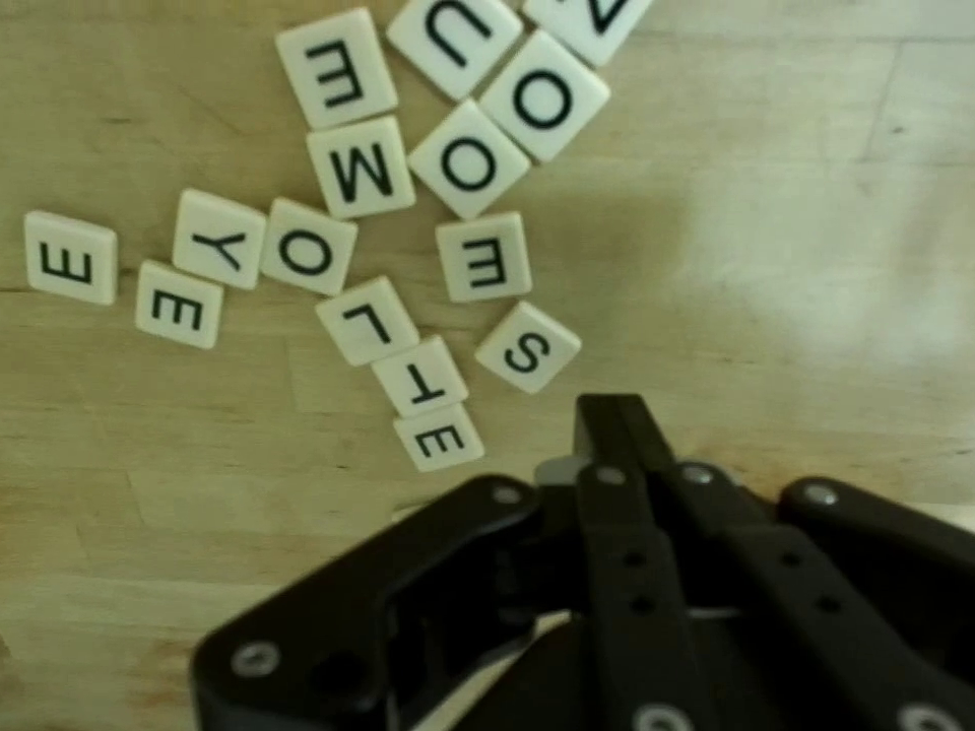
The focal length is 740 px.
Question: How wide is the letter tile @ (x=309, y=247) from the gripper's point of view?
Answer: 1.9cm

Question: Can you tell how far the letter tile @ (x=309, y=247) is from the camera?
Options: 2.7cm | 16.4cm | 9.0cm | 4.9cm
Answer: 16.4cm

